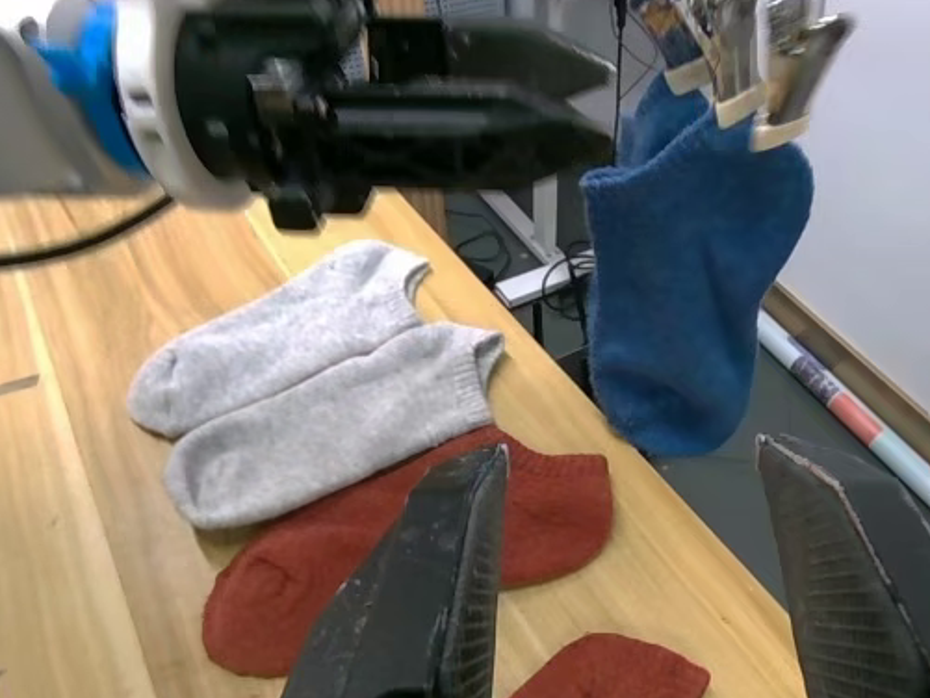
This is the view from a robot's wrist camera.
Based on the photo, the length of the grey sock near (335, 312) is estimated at 0.192 m.
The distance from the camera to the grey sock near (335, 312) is 0.445 m.
